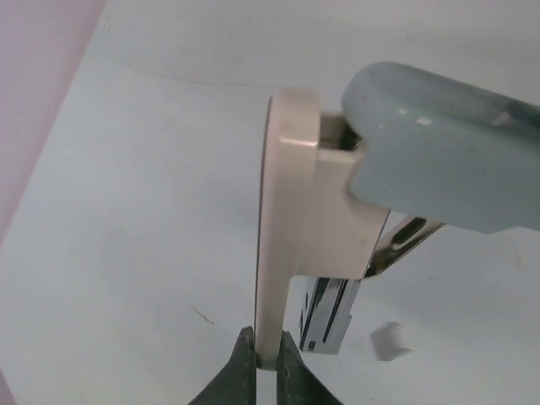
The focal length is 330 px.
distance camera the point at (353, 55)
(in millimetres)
Roughly 212 mm from the viewpoint.

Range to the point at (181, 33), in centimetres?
I'd say 28.7 cm.

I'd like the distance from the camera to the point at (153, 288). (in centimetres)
Roughly 30.0 cm from the viewpoint.

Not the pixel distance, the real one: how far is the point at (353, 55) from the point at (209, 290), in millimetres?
Close to 204 mm.

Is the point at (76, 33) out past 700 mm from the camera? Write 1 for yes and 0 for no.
0

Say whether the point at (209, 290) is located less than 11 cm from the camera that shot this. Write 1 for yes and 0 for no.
0

